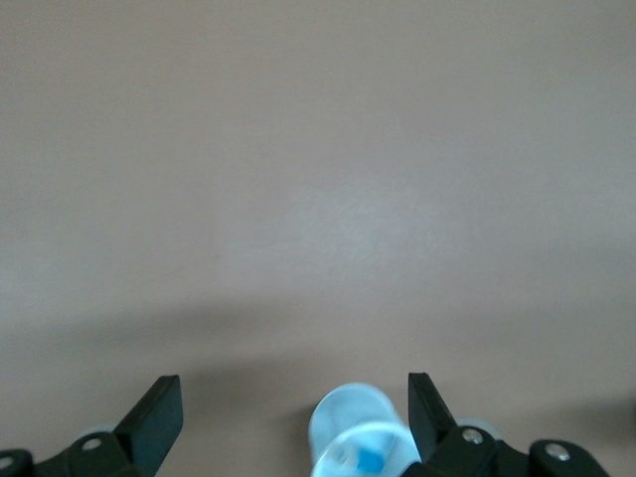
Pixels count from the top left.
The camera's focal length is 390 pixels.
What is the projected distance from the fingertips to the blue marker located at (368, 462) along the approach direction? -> 15.4 centimeters
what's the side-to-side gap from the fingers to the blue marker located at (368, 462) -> 5.4 centimeters to the right
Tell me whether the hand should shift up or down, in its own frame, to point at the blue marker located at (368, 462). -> down
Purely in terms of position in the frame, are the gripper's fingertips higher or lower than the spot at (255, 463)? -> higher
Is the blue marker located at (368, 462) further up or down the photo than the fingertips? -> down
